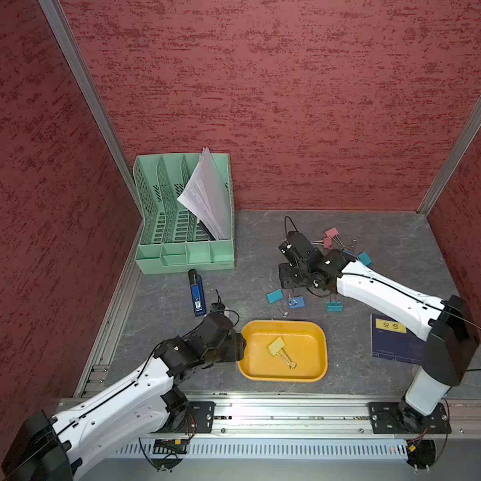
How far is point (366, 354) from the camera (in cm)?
86.9
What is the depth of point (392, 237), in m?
1.148
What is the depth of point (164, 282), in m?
1.014
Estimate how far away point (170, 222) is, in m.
1.121
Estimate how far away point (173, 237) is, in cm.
112.7
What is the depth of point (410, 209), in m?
1.269
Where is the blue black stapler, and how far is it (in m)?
(197, 286), 0.950 m
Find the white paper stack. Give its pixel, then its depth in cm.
(205, 197), 95.1 cm
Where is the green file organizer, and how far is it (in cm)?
(171, 239), 112.0 cm
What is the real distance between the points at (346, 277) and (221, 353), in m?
0.364
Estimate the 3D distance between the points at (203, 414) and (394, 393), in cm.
51.9
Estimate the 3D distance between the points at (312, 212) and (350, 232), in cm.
17.6
